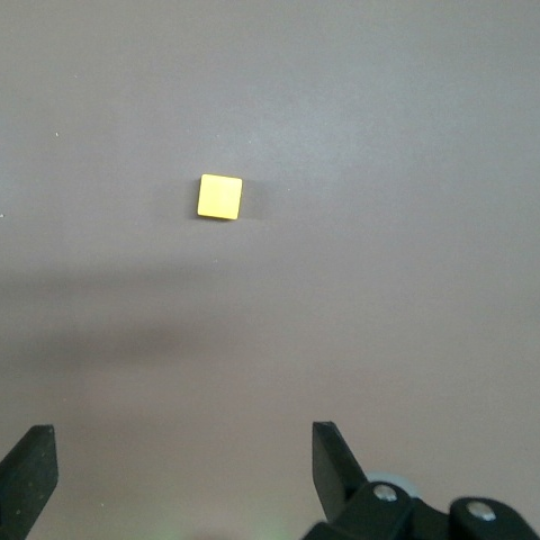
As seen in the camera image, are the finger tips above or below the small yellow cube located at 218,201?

below

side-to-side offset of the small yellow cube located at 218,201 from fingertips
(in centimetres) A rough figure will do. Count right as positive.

2

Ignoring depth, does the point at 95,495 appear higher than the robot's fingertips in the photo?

no

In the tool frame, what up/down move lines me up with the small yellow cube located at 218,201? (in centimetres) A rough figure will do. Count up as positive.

10

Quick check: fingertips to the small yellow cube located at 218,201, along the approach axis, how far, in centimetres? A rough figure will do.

40

